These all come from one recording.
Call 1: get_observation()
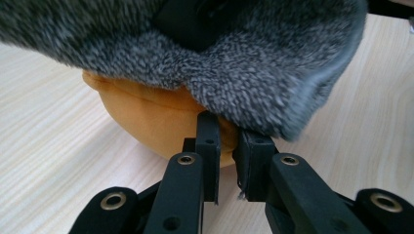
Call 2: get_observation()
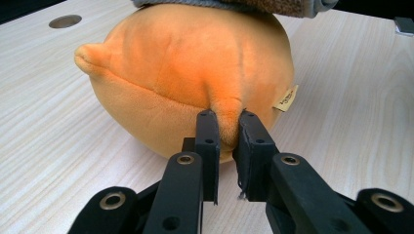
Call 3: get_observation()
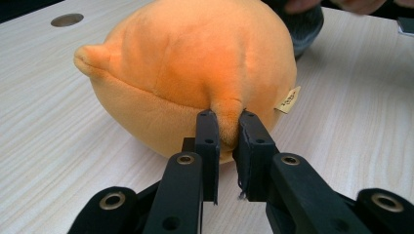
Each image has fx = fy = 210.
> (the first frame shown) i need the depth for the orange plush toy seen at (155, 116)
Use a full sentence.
Relative to the camera, the orange plush toy seen at (155, 116) sits at a depth of 12.3 cm.
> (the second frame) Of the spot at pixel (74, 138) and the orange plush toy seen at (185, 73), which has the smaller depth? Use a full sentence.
Depth-wise, of the spot at pixel (74, 138) and the orange plush toy seen at (185, 73), the nearer is the orange plush toy seen at (185, 73).
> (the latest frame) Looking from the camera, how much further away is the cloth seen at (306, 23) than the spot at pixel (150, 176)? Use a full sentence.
The depth offset of the cloth seen at (306, 23) relative to the spot at pixel (150, 176) is 6.2 cm.
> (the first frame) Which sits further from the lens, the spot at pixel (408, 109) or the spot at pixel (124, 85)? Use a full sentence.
Of the spot at pixel (124, 85) and the spot at pixel (408, 109), the more remote from the camera is the spot at pixel (408, 109).
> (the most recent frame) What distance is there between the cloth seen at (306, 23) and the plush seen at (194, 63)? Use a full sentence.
Measured in 3D, the distance from the cloth seen at (306, 23) to the plush seen at (194, 63) is 17.9 cm.
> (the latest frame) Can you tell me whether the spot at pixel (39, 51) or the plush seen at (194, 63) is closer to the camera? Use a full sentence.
Between the spot at pixel (39, 51) and the plush seen at (194, 63), the one closer to the camera is the plush seen at (194, 63).
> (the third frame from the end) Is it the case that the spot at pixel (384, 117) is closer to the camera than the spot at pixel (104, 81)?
No.
